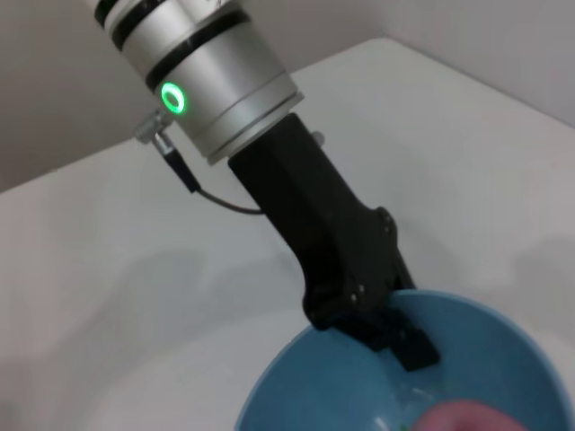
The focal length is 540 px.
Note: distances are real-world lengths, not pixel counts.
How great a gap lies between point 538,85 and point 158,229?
40.1 centimetres

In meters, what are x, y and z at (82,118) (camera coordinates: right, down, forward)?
(-0.425, -0.197, 1.102)

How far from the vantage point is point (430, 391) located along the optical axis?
0.337 metres

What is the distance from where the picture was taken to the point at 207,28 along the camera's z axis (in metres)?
0.258

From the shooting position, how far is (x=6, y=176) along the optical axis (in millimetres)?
1234

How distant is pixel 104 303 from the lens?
1.647 feet

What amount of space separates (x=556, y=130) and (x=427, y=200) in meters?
0.148

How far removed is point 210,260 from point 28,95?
30.45 inches

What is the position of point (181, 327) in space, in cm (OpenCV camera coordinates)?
(-9.3, 9.2, 45.5)

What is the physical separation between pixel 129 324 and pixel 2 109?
32.86 inches

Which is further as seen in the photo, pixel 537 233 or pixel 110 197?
pixel 110 197

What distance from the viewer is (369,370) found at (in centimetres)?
34.7

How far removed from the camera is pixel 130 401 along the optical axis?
41.3 cm

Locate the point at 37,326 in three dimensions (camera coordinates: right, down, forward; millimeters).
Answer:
(-234, 100, 501)

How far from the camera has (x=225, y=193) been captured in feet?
1.871

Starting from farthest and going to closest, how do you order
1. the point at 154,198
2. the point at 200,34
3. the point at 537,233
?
the point at 154,198, the point at 537,233, the point at 200,34

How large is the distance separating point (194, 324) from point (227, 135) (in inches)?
9.32

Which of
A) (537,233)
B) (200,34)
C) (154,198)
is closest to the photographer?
(200,34)

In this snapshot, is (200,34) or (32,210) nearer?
(200,34)

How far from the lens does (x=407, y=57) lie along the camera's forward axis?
691mm

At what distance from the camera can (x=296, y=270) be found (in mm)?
465

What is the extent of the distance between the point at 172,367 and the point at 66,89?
0.807 metres

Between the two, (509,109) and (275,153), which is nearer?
(275,153)
